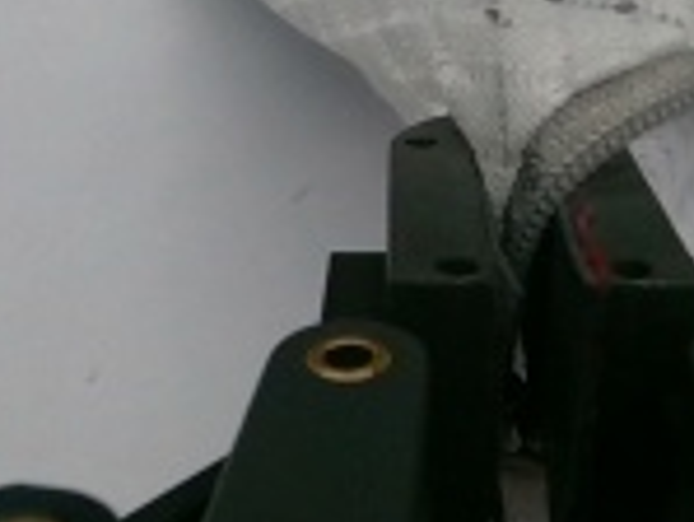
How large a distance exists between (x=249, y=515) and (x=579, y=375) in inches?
1.30

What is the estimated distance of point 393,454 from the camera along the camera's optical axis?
0.209 feet

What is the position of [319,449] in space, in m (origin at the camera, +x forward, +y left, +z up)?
(0.064, 0.002, -0.011)

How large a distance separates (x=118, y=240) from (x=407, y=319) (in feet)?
0.40

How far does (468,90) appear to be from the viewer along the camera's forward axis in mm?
115

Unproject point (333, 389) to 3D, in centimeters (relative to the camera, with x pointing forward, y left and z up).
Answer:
(7.0, 0.1, -0.8)

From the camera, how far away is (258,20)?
0.24 meters

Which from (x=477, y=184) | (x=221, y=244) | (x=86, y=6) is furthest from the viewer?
(x=86, y=6)

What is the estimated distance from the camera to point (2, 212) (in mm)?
198

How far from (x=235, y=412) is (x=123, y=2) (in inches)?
4.89

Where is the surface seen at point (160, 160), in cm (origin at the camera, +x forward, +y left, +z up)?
(20.5, 3.7, 2.1)

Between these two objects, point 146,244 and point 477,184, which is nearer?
point 477,184

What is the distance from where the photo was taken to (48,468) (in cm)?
15.9

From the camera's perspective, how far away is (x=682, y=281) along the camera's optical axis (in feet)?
0.25

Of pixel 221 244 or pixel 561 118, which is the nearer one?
pixel 561 118

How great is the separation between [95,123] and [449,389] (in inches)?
5.97

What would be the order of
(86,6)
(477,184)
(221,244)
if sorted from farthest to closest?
1. (86,6)
2. (221,244)
3. (477,184)

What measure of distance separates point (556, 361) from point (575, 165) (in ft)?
0.07

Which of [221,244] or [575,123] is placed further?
[221,244]

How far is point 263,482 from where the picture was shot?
2.43 inches

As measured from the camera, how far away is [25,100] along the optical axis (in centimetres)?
22.0

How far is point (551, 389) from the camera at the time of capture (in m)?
0.09

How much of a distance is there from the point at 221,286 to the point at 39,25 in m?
0.10
